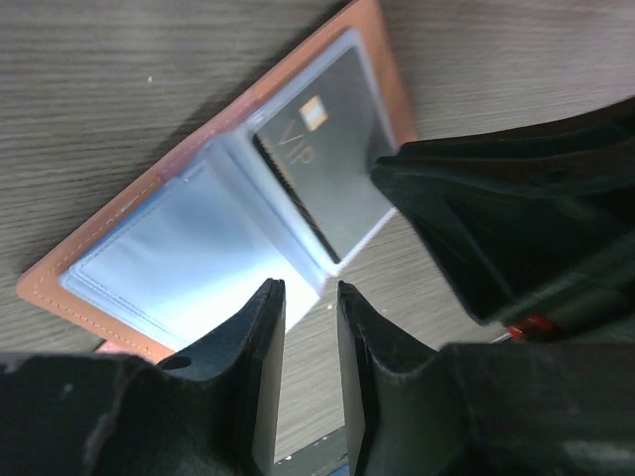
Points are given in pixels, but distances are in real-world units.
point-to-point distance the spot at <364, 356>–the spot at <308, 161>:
0.097m
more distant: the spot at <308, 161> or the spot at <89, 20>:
the spot at <308, 161>
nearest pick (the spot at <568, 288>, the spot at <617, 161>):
the spot at <617, 161>
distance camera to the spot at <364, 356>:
0.075m
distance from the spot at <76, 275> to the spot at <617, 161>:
0.160m
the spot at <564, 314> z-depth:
0.124m
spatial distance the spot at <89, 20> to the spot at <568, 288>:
0.157m
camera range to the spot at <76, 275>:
0.129m
